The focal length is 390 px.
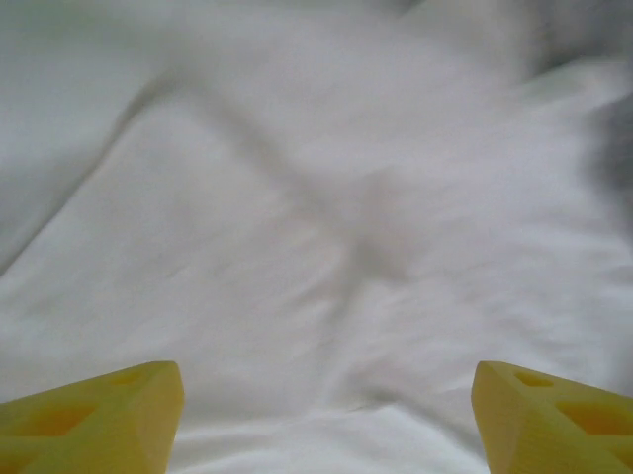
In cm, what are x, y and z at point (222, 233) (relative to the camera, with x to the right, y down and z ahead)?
(-4.8, -0.2, 18.9)

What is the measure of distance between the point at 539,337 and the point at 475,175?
0.160 metres

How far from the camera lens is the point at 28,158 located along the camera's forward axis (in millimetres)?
151

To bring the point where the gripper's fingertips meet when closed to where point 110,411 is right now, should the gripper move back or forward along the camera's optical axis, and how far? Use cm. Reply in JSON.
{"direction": "back", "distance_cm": 2.6}

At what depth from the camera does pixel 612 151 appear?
27.1cm

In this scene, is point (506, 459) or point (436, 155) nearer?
point (506, 459)

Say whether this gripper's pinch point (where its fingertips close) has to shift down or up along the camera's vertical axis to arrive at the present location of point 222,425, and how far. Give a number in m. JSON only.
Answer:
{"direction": "down", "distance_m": 0.074}

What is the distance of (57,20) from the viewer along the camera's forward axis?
14.2 cm

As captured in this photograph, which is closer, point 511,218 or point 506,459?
point 506,459

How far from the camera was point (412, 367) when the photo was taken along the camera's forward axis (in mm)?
265

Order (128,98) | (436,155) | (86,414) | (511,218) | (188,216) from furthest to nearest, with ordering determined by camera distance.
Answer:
(511,218)
(436,155)
(188,216)
(128,98)
(86,414)

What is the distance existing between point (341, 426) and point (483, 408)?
192 mm

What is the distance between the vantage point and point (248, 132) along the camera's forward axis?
0.179 meters

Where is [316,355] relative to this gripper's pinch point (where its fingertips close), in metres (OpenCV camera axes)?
(-0.005, 0.035, 0.139)

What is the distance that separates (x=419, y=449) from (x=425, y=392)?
5.5 cm

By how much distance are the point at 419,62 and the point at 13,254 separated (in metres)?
0.207

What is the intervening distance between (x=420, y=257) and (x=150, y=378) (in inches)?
7.30

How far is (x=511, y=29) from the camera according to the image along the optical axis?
21.2 cm

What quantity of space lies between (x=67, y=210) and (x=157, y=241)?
38mm

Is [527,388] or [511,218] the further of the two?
[511,218]

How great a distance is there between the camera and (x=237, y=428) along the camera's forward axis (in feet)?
0.750

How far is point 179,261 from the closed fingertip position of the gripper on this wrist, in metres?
0.118

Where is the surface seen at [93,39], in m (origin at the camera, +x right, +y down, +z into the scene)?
(-0.088, -0.076, 0.147)

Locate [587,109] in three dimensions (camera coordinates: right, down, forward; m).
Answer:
(0.173, -0.084, 0.250)

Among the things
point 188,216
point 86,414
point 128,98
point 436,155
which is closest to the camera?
point 86,414

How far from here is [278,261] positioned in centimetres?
20.4

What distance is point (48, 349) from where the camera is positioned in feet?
0.579
